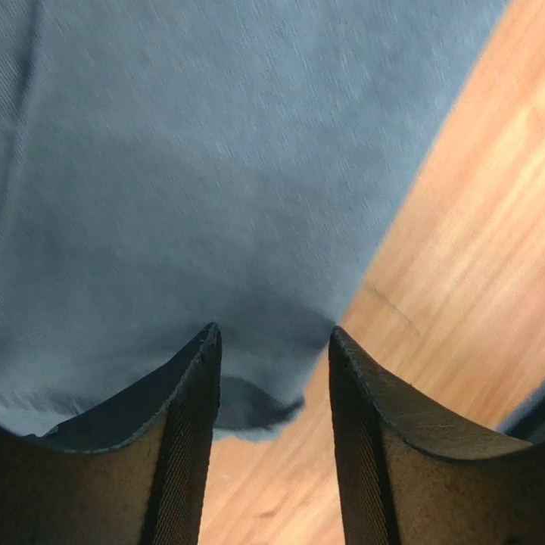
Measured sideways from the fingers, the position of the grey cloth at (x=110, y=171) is 3.5 centimetres left.
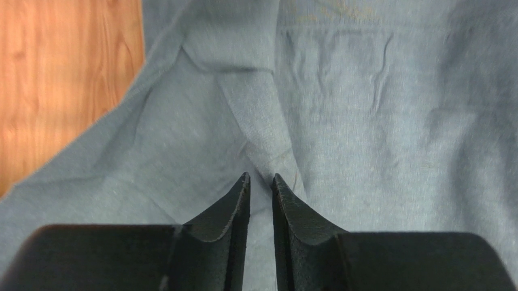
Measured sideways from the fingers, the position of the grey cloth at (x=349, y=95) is 6.1 centimetres right.
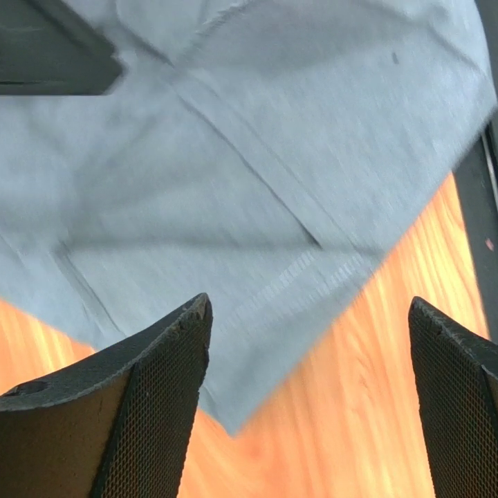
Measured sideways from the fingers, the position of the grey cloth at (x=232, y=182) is 4.8 centimetres left.
